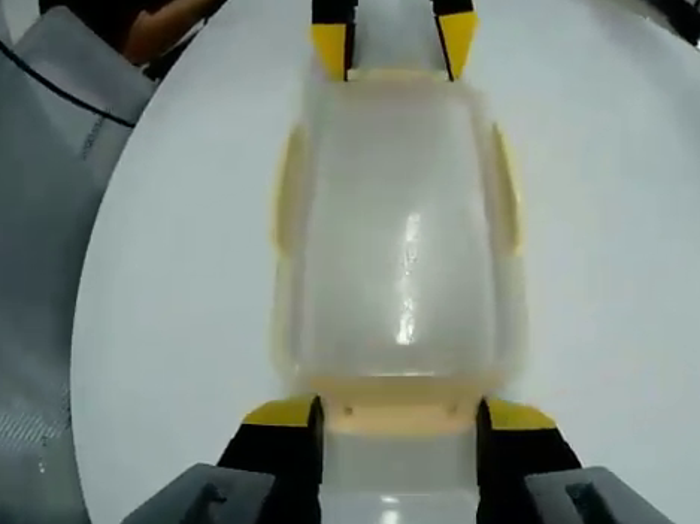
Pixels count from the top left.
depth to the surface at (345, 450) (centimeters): 12.0
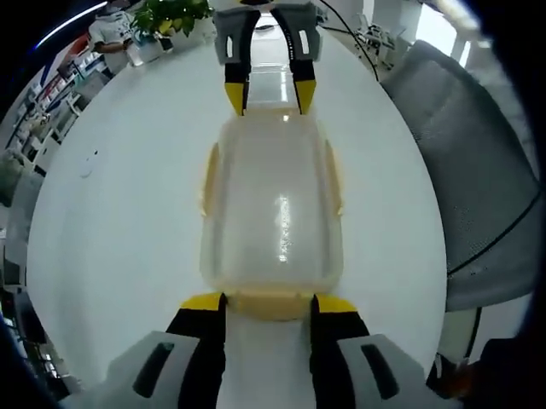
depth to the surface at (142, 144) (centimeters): 21.7
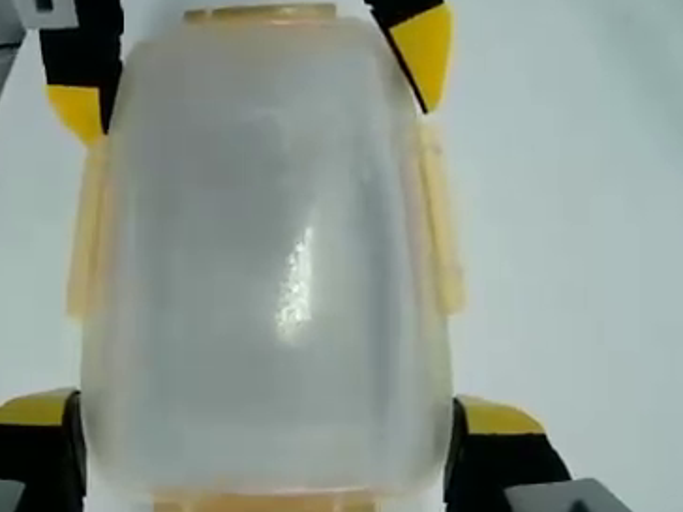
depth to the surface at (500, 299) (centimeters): 19.5
